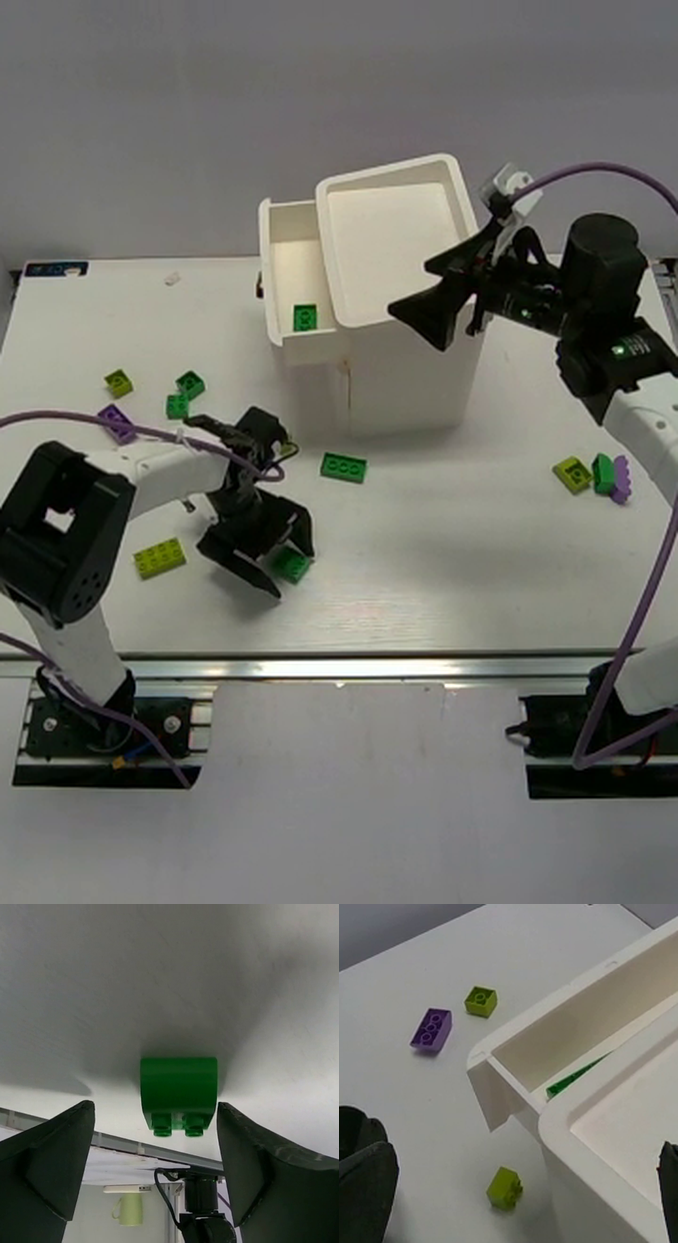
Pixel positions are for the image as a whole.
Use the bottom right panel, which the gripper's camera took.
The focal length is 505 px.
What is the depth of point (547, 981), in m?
0.697
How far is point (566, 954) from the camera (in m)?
0.724
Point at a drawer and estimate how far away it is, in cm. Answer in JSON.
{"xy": [561, 1022], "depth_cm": 36.7}
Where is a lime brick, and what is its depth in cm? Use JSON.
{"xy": [505, 1187], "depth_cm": 49.4}
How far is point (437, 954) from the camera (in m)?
0.757
